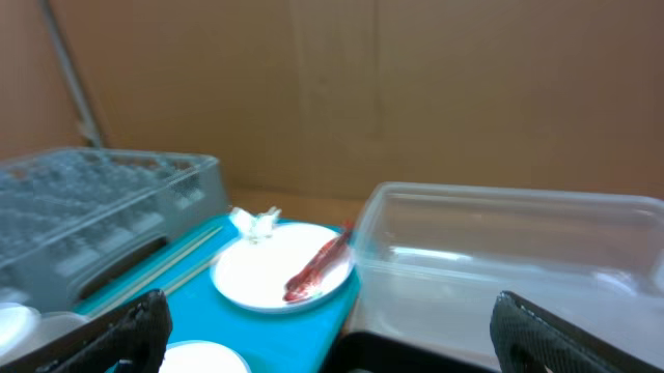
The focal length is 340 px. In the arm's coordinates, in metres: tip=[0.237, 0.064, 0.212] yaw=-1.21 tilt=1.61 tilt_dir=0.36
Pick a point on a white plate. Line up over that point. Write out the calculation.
White plate: at (254, 268)
Spot straight below the gripper: below the picture
Error right in the picture ≈ -0.122 m
Error up in the picture ≈ 0.312 m
Picture right, in the arm's axes = (cos(yaw), sin(yaw)) = (cos(-1.21), sin(-1.21)) = (0.353, -0.936)
Picture up, in the arm's axes = (-sin(yaw), cos(yaw)) = (0.936, 0.353)
Move = error right · picture right + error up · picture up = -0.122 · (0.353, -0.936) + 0.312 · (0.936, 0.353) = (0.249, 0.224) m
New position = tip + move = (0.237, 0.064) + (0.249, 0.224) = (0.486, 0.288) m
Distance to move = √(0.249² + 0.224²) = 0.335 m
Lined up before the move (within 0.02 m)? 0.335 ≥ 0.02, so no
